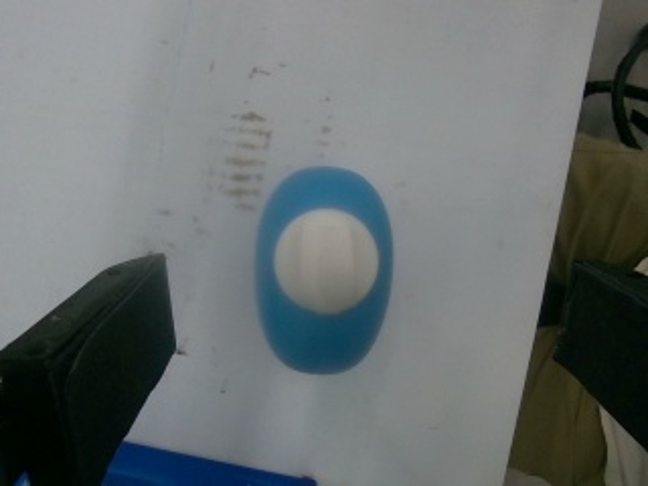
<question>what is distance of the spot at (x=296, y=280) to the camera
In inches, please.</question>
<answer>approx. 5.3 inches</answer>
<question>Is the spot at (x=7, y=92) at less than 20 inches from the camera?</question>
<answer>yes</answer>
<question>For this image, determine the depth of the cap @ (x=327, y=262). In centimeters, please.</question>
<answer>approx. 12.9 centimeters</answer>
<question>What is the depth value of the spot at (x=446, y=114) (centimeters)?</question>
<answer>approx. 32.7 centimeters</answer>
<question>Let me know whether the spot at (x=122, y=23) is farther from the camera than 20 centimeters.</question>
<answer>yes</answer>
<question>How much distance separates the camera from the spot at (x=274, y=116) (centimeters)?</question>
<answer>approx. 32.3 centimeters</answer>
